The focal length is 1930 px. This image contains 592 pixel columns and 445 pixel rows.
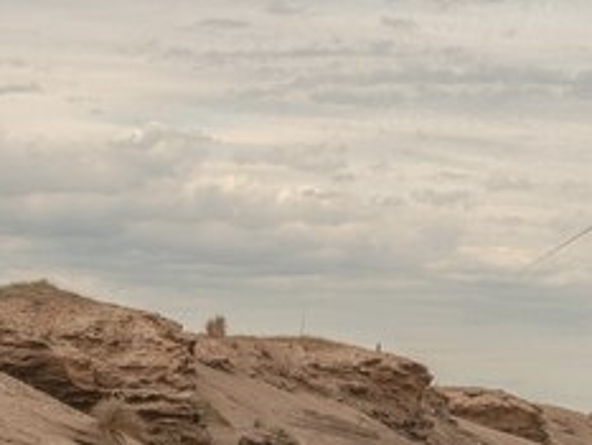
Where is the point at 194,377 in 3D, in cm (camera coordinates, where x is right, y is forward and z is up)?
(-204, 3869, -312)

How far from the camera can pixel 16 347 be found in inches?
1372

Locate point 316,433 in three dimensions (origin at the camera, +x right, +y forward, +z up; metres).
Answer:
(0.46, 43.61, -4.79)

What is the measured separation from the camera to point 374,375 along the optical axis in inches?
1996

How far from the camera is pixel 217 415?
1586 inches

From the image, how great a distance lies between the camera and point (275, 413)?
144 feet

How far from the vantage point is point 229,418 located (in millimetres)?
41077

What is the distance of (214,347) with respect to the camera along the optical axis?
47821 mm

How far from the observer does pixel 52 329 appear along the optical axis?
36718 millimetres

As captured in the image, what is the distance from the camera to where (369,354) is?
170ft

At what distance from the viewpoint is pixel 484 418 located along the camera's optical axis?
190ft

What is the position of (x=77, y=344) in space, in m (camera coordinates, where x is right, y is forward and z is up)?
(-4.08, 35.98, -2.28)
